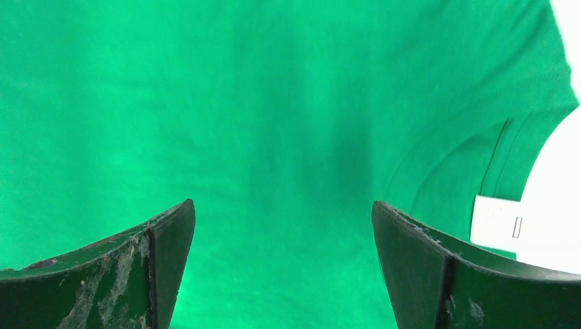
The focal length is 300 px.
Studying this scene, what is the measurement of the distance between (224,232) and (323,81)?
0.134 meters

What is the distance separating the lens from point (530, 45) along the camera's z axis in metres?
0.182

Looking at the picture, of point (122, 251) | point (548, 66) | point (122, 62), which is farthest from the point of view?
point (122, 62)

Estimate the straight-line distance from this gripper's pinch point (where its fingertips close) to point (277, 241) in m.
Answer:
0.081

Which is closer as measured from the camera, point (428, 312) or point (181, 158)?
point (428, 312)

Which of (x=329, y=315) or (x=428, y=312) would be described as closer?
(x=428, y=312)

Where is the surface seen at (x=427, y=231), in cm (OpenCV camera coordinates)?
(4.7, 2.3, 10.2)

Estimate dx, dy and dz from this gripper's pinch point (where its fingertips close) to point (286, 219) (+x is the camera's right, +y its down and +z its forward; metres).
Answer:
(0.001, 0.019, 0.070)

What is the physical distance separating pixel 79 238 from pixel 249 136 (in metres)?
0.176

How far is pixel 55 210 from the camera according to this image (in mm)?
253

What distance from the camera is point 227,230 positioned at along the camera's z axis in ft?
0.747

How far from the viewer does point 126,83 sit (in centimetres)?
23.1

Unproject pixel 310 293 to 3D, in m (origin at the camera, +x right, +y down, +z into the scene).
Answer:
(0.015, 0.095, 0.221)

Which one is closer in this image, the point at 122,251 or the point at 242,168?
the point at 122,251

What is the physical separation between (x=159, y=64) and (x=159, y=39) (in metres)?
0.018

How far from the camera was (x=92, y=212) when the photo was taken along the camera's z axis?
0.810 ft

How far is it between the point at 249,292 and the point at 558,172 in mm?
227

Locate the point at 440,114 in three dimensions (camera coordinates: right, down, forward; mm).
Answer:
(99, -34, 195)

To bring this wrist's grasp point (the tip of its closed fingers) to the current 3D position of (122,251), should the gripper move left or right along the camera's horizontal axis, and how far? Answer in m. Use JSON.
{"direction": "left", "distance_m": 0.044}

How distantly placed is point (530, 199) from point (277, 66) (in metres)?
0.191

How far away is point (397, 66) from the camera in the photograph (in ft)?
0.645

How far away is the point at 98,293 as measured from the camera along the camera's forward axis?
72 mm

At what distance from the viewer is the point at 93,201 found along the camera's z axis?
246mm

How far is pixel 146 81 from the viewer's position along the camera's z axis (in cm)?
22.8

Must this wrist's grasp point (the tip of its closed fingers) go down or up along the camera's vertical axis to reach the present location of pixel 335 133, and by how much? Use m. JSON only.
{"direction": "up", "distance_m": 0.044}

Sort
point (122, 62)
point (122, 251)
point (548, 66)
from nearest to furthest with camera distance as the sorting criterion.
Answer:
point (122, 251) < point (548, 66) < point (122, 62)

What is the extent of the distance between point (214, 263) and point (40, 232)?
164 millimetres
